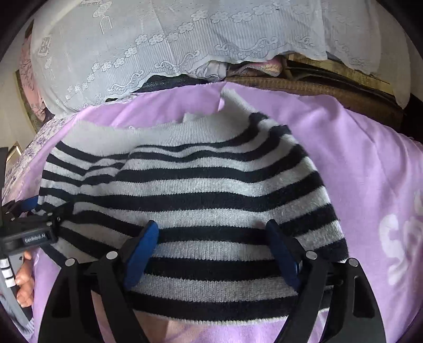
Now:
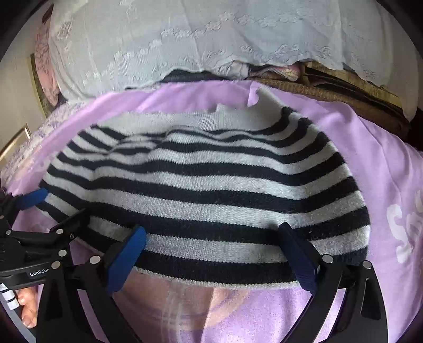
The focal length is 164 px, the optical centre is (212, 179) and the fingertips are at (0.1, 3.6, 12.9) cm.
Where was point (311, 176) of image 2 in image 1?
[281, 198]
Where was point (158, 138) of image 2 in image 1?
[122, 160]
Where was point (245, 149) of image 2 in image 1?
[203, 170]
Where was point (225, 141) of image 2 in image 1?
[184, 160]
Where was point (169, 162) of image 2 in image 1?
[126, 195]
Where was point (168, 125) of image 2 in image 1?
[134, 144]
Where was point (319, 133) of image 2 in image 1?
[294, 146]
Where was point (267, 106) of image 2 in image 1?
[234, 113]
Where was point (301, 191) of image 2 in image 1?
[268, 218]
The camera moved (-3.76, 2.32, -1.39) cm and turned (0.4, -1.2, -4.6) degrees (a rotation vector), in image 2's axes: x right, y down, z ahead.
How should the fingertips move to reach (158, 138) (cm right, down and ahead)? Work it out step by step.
Match in image 1: (122, 160)
Lens distortion: too large to triangulate
Depth by eye: about 20.8 cm
Right of the camera: about -7.3 cm
Down from the camera: about -5.5 cm
Offset = (right, down, depth) - fingertips = (-7.3, -5.5, 20.8) - (0.1, 3.6, 12.9) = (-7.4, -9.1, 7.9) cm
Would the fingertips close on that exact spot? no
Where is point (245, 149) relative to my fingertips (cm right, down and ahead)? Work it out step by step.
Match in image 1: (203, 170)
Lens distortion: small
With the camera's turn undone = (203, 170) rotated by (-0.4, 1.2, 4.6) degrees = (207, 171)
Shift in x = 207 - 245 = -38 px
Pixels from centre = 207 - 212 = -5 px
Depth = (focal length * move right - pixels from centre * move ahead) / shift = (164 * (-3.76) - (-5) * (-1.39)) / (-38) = (-616.64 - 6.95) / (-38) = -623.59 / (-38) = 16.4 cm
Right of the camera = (x - centre x) * depth / focal length = (245 - 212) * 16.4 / 164 = 3.3 cm
Down from the camera = (y - centre y) * depth / focal length = (149 - 179) * 16.4 / 164 = -3.0 cm
Offset = (right, down, depth) - fingertips = (3.3, -3.0, 16.4) - (0.1, 3.6, 12.9) = (3.2, -6.6, 3.5) cm
Would the fingertips close on that exact spot? no
